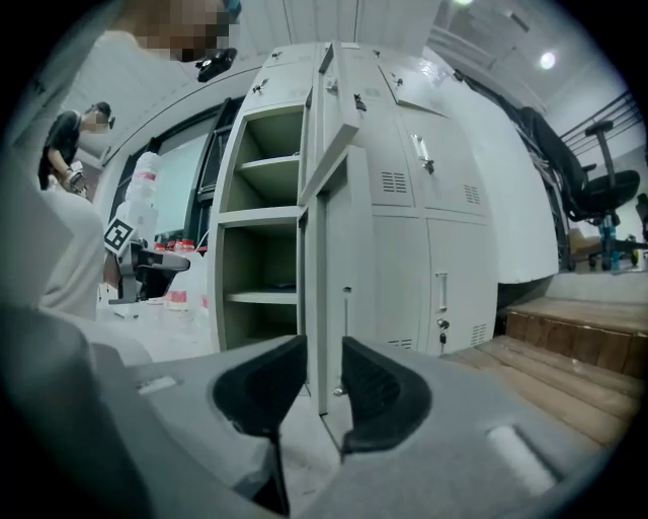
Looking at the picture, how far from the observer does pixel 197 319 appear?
54.3 cm

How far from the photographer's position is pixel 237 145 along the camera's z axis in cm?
42.5

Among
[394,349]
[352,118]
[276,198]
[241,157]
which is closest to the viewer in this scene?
[394,349]

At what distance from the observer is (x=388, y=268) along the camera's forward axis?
0.36 metres

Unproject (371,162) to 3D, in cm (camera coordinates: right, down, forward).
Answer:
(13.3, -27.7, 38.4)

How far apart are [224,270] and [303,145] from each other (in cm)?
44.8

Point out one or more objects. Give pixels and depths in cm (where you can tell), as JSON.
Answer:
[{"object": "closed lockers", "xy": [446, 264], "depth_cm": 35.2}, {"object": "door", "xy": [329, 253]}]

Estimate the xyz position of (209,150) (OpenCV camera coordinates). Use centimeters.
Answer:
(-124.3, -118.2, 121.0)

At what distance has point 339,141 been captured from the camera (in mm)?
174

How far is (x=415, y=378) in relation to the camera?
50mm

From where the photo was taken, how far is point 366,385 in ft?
0.24

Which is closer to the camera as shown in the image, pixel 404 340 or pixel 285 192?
pixel 404 340

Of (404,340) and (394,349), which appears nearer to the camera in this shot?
(394,349)

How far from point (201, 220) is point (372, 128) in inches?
64.09

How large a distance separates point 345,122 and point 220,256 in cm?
44.4

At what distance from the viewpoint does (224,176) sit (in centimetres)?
39.9

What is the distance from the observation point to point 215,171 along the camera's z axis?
1.31 meters

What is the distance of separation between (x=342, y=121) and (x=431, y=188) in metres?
0.37
